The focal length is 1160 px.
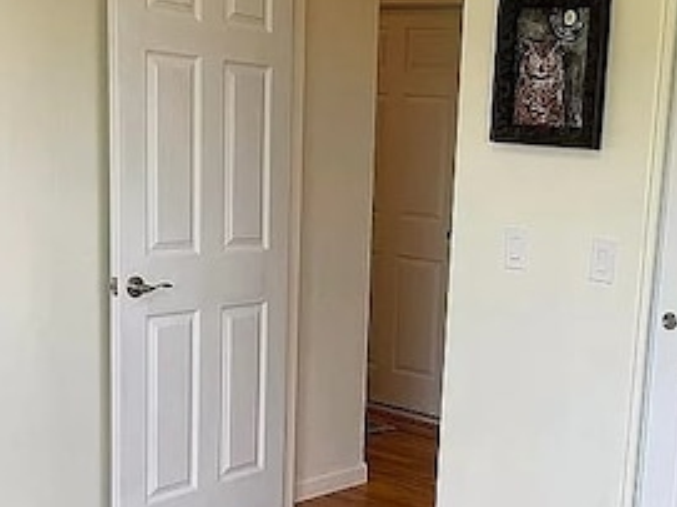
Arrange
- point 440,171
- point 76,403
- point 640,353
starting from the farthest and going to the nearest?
point 440,171 → point 76,403 → point 640,353

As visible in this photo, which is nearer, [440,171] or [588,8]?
[588,8]

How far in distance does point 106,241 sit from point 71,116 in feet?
1.24

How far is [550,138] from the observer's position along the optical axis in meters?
3.20

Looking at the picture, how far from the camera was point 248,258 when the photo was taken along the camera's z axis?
3.81 metres

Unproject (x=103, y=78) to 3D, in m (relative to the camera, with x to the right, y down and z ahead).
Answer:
(-0.67, -0.50, 3.60)

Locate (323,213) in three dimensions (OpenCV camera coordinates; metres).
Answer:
(-0.05, -0.14, 4.24)

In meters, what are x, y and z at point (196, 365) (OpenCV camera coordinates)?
(-0.44, 0.35, 3.68)

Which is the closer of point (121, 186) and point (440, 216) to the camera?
point (121, 186)

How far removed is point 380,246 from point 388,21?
1.07m

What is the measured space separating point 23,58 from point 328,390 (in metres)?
1.64

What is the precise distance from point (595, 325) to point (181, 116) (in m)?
1.36

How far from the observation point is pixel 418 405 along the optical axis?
5.64m

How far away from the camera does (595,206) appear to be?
10.3 feet

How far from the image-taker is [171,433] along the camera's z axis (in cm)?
363

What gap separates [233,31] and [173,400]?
1.14 m

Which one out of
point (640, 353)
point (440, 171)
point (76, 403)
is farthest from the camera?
point (440, 171)

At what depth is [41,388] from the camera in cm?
354

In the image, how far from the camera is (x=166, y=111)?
11.5 feet

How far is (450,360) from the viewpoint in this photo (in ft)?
11.6

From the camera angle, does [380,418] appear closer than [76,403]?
No

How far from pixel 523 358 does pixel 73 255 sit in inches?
53.5

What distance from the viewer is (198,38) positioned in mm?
3569
